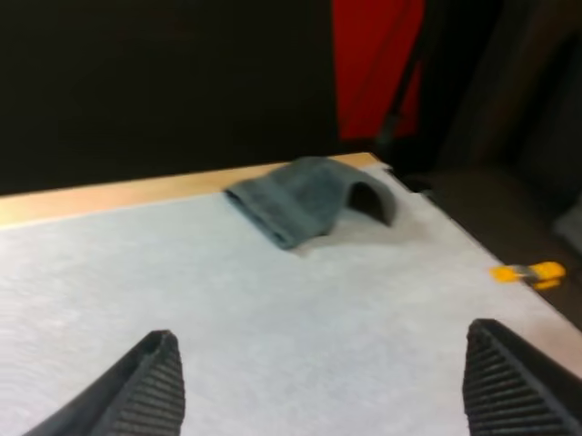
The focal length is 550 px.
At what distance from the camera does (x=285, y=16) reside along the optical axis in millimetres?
889

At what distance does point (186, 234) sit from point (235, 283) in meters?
0.101

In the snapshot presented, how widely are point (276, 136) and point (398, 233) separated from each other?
334mm

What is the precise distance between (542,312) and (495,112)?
0.770 metres

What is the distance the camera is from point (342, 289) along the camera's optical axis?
0.680m

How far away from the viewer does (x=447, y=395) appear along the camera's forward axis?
1.924ft

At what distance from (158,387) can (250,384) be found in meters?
0.465

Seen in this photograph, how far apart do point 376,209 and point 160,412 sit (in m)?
0.762

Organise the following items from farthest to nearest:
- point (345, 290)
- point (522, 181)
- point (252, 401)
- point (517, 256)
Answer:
point (522, 181)
point (517, 256)
point (345, 290)
point (252, 401)

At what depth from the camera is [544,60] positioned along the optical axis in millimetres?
1320

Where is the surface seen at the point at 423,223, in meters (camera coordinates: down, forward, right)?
(-0.006, 0.838, 0.180)

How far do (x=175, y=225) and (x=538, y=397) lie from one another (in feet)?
2.160

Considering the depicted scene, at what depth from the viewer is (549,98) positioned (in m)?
1.359

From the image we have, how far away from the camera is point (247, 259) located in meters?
0.684

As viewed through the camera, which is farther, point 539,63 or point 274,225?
point 539,63

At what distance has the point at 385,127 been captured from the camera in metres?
1.287

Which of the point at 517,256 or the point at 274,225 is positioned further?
the point at 517,256

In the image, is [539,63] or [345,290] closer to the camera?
[345,290]

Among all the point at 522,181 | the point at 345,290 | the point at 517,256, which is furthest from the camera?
the point at 522,181

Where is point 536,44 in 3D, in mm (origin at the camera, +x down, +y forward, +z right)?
(-421, 1281, 531)

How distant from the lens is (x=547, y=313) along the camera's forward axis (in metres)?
0.733

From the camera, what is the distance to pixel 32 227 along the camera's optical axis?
644 millimetres

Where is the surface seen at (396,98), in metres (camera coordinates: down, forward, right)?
(-0.292, 1.249, 0.208)
